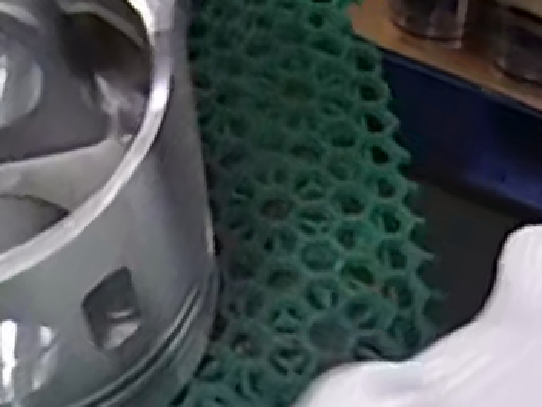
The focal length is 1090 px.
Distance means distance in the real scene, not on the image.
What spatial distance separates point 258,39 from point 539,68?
2.151 ft

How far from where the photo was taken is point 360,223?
306 mm

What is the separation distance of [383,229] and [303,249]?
0.023 m

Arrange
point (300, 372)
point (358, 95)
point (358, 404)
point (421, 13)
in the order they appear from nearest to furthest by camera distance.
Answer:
point (358, 404)
point (300, 372)
point (358, 95)
point (421, 13)

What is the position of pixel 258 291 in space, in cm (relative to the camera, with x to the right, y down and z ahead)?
(-0.3, 2.4, 29.5)

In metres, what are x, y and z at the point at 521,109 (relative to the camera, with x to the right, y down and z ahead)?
(0.223, -0.084, 0.988)

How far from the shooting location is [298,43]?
34.1cm

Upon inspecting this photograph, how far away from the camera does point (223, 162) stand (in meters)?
0.319

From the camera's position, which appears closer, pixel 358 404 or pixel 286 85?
pixel 358 404

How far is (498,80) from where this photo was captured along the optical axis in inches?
38.57

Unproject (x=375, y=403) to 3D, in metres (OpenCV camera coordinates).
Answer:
(0.018, 0.035, 0.192)

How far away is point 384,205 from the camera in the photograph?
1.019 feet

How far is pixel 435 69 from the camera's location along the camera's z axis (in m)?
0.991

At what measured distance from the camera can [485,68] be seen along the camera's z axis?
97.8 centimetres

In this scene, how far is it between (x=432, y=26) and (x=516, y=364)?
0.818 m

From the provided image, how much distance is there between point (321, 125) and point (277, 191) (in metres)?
0.027

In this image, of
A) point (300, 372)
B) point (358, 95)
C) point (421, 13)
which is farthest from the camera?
point (421, 13)

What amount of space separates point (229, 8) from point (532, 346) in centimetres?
19.2

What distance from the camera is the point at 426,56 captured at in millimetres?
991

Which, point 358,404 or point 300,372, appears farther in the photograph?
point 300,372

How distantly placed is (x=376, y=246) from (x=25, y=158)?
0.098 m

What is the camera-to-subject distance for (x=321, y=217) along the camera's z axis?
30.7cm

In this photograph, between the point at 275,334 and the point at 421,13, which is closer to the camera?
the point at 275,334
